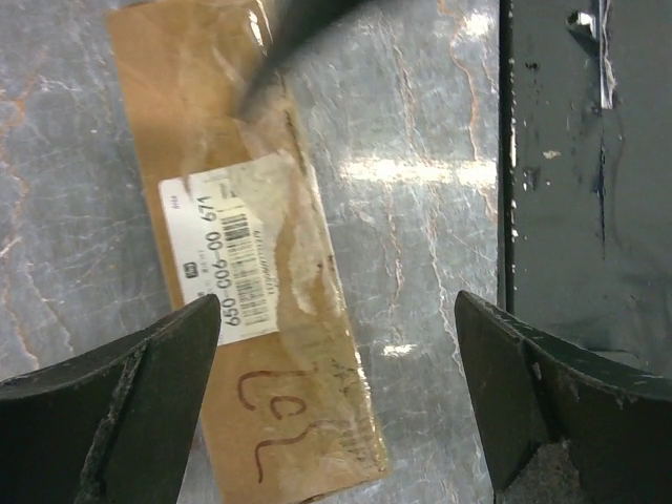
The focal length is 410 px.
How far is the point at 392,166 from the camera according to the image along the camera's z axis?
10.24 inches

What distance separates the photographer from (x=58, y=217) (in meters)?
0.241

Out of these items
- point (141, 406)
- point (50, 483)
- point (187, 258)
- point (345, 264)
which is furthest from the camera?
point (345, 264)

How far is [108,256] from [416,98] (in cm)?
21.3

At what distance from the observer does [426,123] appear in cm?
26.4

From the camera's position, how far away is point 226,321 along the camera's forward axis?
17.6cm

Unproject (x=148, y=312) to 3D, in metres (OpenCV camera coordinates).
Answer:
(-0.114, 0.035, 0.242)

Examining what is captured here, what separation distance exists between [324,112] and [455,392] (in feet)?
0.632

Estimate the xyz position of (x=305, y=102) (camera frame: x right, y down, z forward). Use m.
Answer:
(-0.023, -0.095, 0.258)

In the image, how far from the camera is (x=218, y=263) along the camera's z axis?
0.580 feet

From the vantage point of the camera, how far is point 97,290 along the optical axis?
24.0 centimetres

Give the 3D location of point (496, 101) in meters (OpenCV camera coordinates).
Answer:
(0.101, -0.100, 0.269)

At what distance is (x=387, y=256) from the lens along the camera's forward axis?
0.256 metres

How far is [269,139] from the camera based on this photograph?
181mm

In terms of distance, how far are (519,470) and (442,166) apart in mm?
201

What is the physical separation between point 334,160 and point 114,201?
0.134 m

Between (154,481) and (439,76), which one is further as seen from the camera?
(439,76)

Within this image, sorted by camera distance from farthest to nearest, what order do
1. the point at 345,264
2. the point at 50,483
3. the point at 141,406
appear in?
the point at 345,264 > the point at 141,406 > the point at 50,483

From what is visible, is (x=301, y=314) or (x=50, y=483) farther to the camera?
(x=301, y=314)

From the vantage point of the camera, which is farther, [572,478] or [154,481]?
[154,481]

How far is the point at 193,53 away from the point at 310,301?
4.79 inches

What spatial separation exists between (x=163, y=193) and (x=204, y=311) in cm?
7.1

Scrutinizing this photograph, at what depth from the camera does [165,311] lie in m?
0.243
